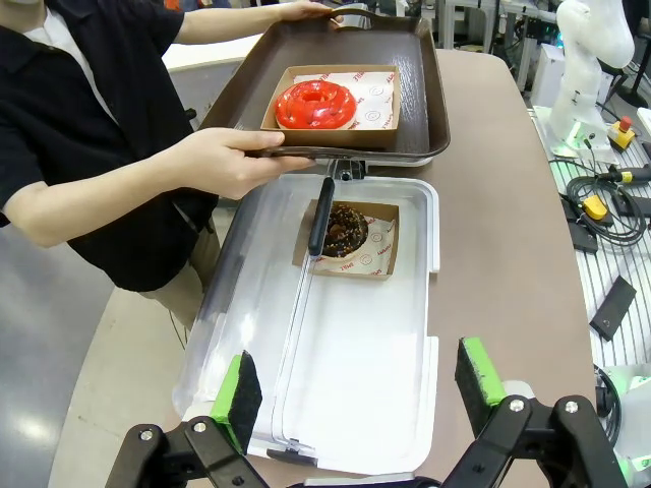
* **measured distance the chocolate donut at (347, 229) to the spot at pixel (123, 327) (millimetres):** 1438
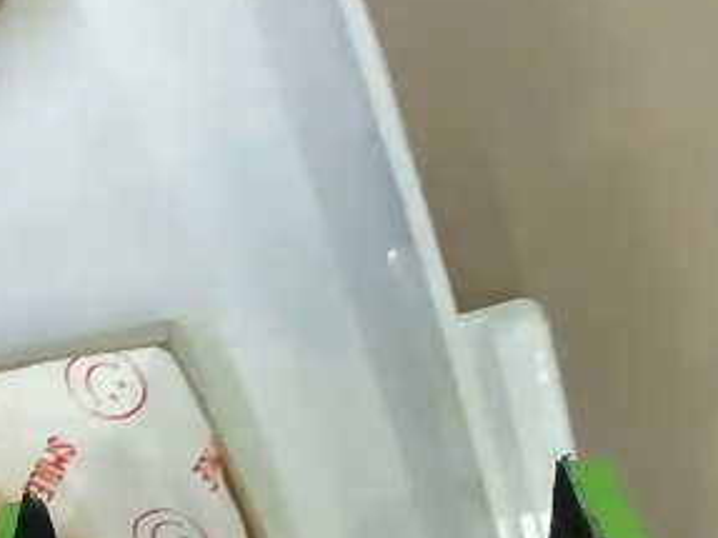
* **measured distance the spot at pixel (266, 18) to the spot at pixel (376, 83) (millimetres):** 25
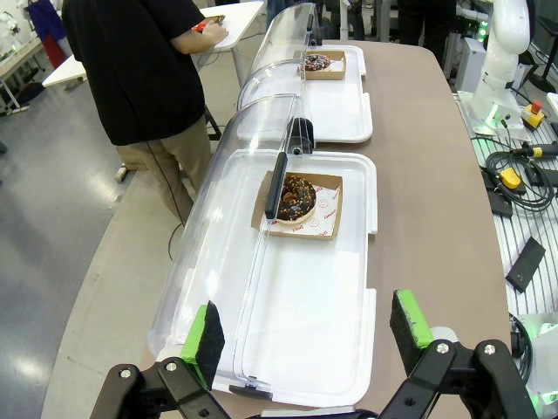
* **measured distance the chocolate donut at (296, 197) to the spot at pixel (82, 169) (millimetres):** 2183
